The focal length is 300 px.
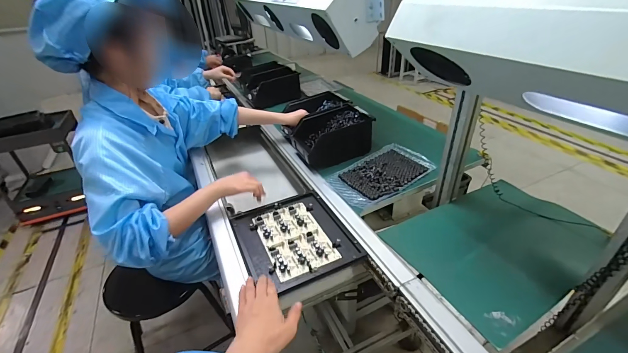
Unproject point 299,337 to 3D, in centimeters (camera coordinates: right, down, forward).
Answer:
(-5.5, 61.7, 113.7)

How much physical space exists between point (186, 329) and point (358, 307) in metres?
0.756

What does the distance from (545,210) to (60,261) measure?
1946mm

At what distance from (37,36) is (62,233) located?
1.418 meters

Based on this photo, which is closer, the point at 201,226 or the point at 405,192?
the point at 405,192

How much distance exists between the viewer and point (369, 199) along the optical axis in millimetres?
734

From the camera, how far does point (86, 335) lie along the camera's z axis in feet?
3.837

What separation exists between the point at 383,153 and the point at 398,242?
311 millimetres

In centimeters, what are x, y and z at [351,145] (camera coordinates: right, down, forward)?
(11.2, -9.2, 87.1)

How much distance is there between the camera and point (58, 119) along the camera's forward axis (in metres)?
1.577

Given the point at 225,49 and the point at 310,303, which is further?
the point at 225,49

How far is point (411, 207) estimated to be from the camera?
2.848 ft

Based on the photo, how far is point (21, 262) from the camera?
1423mm

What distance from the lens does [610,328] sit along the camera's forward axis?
1.485 feet

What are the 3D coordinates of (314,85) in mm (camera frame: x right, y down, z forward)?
(3, -425, 1379)

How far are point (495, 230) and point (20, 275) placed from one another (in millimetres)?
1941

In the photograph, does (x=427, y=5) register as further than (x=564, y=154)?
No

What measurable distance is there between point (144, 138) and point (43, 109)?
1.977 meters

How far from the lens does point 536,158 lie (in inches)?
86.12

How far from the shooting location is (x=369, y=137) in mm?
887

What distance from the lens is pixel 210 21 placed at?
7.058 feet

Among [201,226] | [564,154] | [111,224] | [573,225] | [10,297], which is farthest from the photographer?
[564,154]

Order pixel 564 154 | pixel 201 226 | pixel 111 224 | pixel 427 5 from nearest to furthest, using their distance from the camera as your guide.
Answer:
1. pixel 427 5
2. pixel 111 224
3. pixel 201 226
4. pixel 564 154
